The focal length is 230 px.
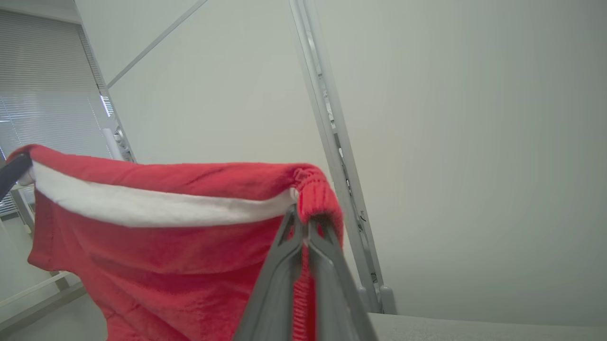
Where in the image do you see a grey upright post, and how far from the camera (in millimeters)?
(332,142), 677 millimeters

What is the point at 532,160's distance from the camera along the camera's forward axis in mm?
472

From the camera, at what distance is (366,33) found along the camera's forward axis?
555mm

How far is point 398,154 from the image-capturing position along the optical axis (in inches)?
23.62

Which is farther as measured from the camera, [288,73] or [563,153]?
[288,73]

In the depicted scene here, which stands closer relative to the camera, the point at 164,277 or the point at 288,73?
the point at 164,277

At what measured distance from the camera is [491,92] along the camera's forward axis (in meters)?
0.476

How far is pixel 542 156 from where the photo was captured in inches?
18.14

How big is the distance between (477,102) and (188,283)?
61.8cm

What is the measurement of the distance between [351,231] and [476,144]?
39.6 cm

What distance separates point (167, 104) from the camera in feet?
3.053

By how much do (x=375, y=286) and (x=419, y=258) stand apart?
0.182 m

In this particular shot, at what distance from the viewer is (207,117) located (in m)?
0.850

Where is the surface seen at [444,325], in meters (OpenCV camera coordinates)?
(0.260, 0.251, 0.421)

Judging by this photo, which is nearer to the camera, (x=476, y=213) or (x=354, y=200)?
(x=476, y=213)

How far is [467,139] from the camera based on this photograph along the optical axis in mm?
520

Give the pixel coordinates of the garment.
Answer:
(165,237)

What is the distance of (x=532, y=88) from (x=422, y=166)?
25.6cm

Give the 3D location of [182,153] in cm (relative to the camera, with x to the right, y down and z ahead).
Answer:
(-50.0, -15.2, 96.6)
